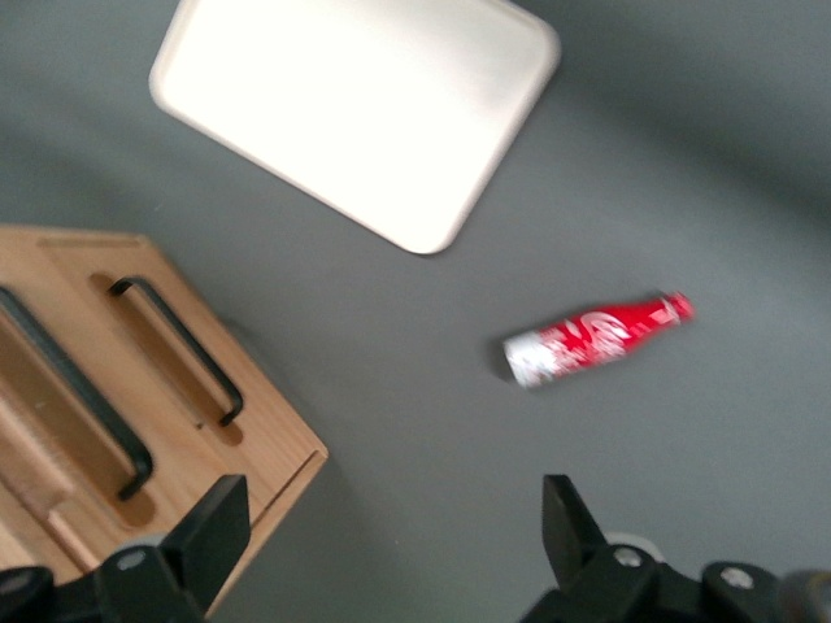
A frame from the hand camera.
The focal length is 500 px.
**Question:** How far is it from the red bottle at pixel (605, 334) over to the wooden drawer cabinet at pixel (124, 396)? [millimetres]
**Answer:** Roughly 439 mm

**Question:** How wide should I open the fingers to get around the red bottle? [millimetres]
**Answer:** Roughly 52 mm

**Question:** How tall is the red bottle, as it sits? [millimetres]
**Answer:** Roughly 49 mm

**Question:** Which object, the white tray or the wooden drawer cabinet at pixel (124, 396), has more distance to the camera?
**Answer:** The white tray

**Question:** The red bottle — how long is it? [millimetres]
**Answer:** Roughly 196 mm

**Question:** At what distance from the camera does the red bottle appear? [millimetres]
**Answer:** Roughly 509 mm

